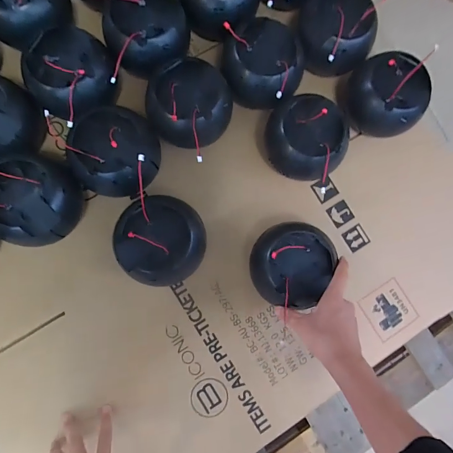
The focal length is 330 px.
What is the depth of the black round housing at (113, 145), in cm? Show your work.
Edge pixels: (66, 151), (161, 151)
Real span ~ 14.3 cm
Span in pixels = 161 - 66 = 95 px
Distance from the camera = focal length * real span / span in pixels = 330 * 14.3 / 95 = 49.7 cm
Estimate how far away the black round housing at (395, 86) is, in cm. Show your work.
Edge pixels: (341, 91), (431, 91)
Real span ~ 14.9 cm
Span in pixels = 431 - 341 = 90 px
Distance from the camera = focal length * real span / span in pixels = 330 * 14.9 / 90 = 54.6 cm
